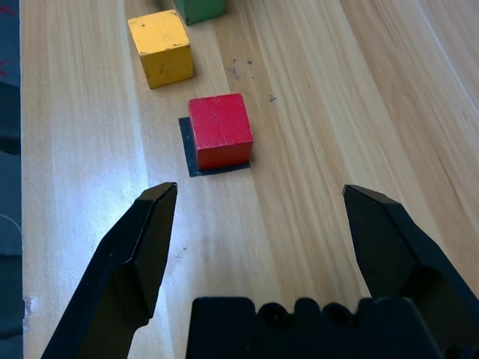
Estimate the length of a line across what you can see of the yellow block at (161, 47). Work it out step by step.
Actual size ≈ 3.9 cm
Edge pixels: (140, 55), (187, 39)
Apparent size = √((187 - 140)² + (55 - 39)²) = 50 px
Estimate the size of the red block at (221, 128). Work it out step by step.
Actual size ≈ 5.2 cm
Edge pixels: (216, 97), (227, 165)
Apparent size = √((227 - 216)² + (165 - 97)²) = 69 px
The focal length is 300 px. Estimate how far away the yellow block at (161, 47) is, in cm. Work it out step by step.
Depth = focal length · actual size / apparent size = 300 · 3.9 / 50 = 23.4 cm
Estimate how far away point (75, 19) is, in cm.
27.2
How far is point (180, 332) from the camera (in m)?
0.190
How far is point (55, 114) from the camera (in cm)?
23.6
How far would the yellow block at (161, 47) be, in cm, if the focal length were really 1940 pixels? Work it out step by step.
Depth = focal length · actual size / apparent size = 1940 · 3.9 / 50 = 151.3 cm
